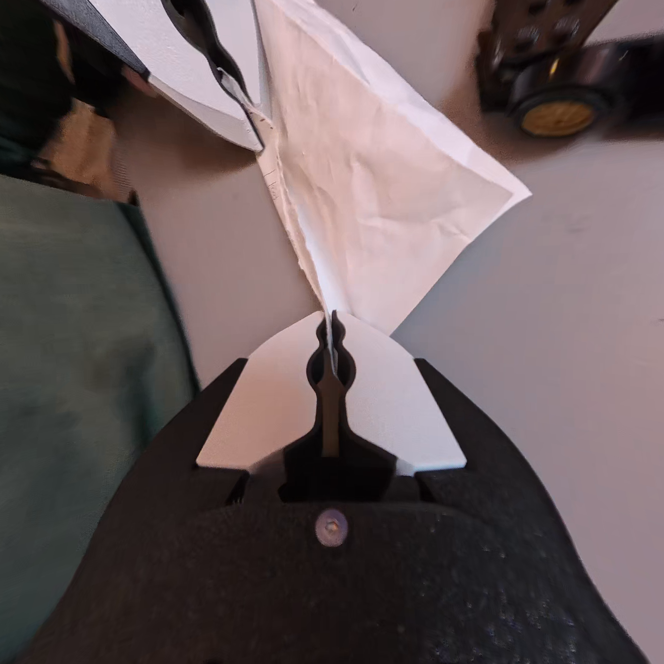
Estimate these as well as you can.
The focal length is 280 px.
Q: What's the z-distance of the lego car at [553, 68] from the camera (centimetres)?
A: 7.1
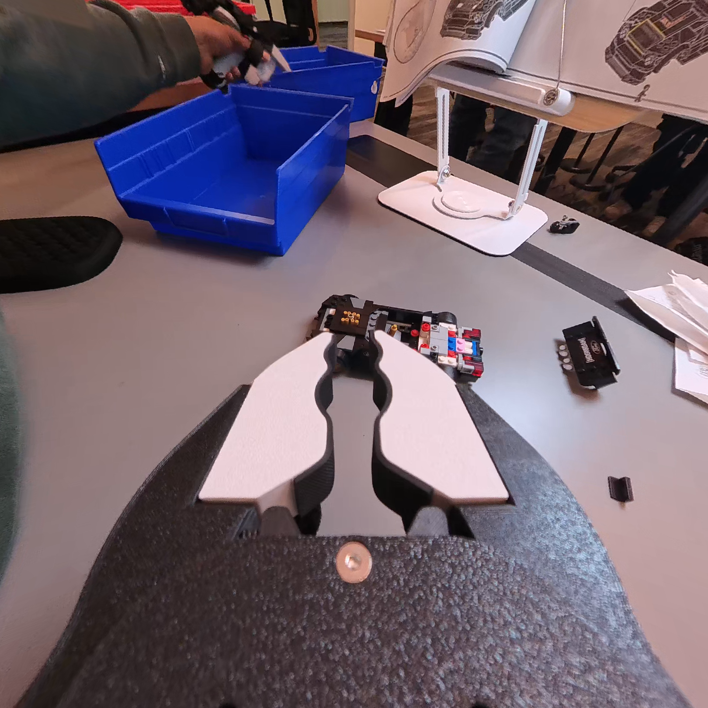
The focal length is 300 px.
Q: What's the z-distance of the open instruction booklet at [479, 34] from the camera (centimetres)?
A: 25.7
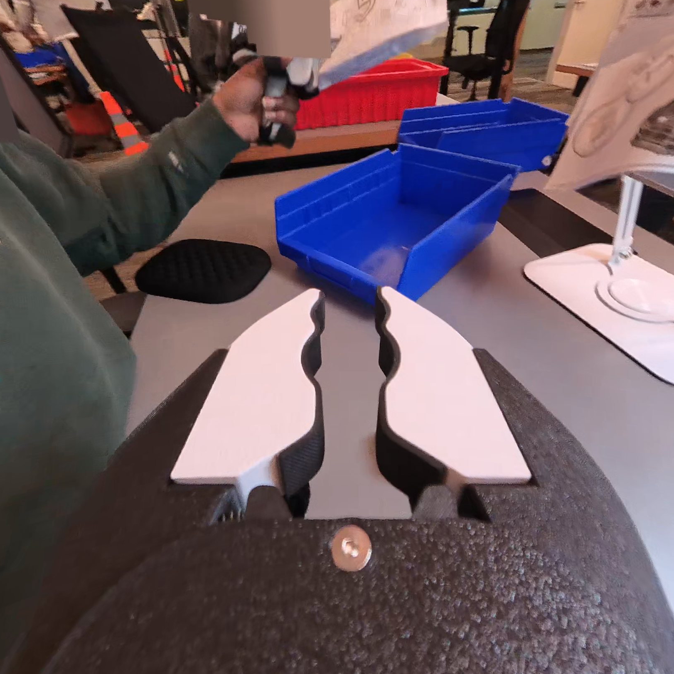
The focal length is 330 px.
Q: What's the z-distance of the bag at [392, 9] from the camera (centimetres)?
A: 32.4
